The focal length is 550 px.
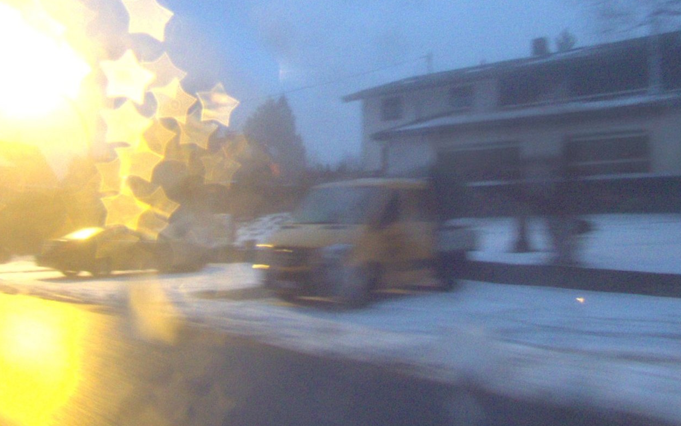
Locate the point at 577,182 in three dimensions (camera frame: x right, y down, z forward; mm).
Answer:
(5091, -623, 11354)

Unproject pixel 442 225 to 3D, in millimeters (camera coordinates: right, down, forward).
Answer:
(2123, 248, 11151)

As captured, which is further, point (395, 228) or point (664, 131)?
point (664, 131)

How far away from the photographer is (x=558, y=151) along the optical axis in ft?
37.3

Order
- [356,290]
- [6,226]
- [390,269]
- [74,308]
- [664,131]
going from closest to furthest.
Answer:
1. [356,290]
2. [390,269]
3. [74,308]
4. [664,131]
5. [6,226]

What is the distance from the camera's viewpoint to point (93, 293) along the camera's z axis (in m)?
12.0

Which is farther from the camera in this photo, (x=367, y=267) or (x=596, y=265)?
(x=596, y=265)

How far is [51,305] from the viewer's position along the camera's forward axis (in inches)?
423

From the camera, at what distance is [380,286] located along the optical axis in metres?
9.31

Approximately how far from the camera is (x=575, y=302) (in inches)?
375

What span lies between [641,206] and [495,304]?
14.4 metres

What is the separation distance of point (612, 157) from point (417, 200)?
13.1ft

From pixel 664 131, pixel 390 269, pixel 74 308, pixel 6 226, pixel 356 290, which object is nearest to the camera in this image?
pixel 356 290

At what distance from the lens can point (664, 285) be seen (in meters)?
9.84

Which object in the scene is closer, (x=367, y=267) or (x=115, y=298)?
(x=367, y=267)

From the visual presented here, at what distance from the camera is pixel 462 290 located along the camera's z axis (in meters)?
11.6

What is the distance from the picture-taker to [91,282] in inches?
577

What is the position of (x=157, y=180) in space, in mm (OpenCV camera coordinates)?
(-9658, -1697, 29854)

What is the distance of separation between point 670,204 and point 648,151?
2141 millimetres

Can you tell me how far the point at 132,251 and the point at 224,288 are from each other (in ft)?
18.4

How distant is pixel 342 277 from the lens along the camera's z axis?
28.4 ft

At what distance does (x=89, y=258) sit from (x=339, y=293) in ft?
32.7

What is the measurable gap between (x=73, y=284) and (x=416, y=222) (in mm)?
8975
